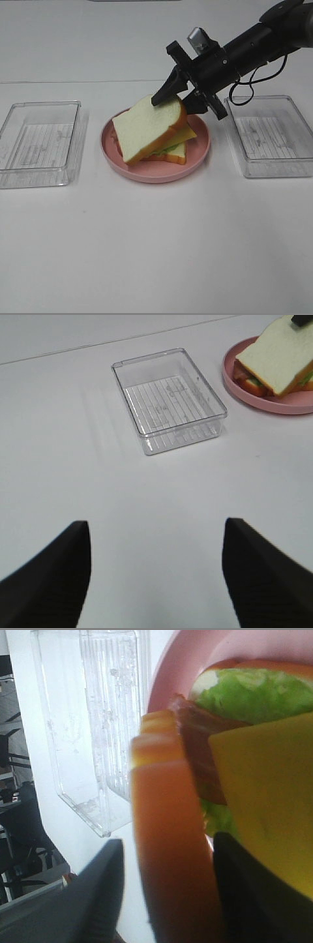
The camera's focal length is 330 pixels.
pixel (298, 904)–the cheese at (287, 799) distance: 0.075 metres
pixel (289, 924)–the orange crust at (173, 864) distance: 0.038 metres
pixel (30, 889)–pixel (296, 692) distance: 2.453 metres
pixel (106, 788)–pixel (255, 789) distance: 0.254 metres
